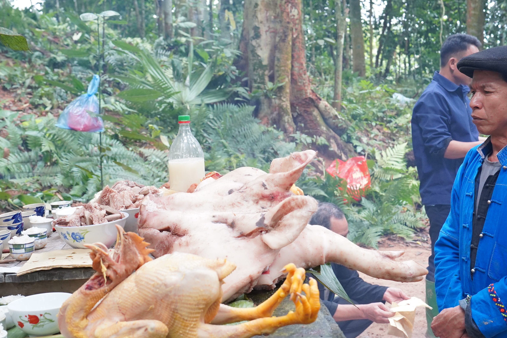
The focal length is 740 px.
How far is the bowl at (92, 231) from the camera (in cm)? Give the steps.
Endpoints: (55, 228), (127, 215)
Physical span ≈ 17.8 cm
Apparent span = √((127 - 55)² + (228 - 215)²) = 73 px
Distance from the camera = focal length × physical span / apparent span = 740 × 17.8 / 73 = 180.4 cm
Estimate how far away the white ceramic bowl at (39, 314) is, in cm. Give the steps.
Endpoints: (7, 305), (69, 296)
Physical span ≈ 12.1 cm
Apparent span = √((69 - 7)² + (305 - 296)²) = 63 px
Distance from the camera = focal length × physical span / apparent span = 740 × 12.1 / 63 = 142.1 cm
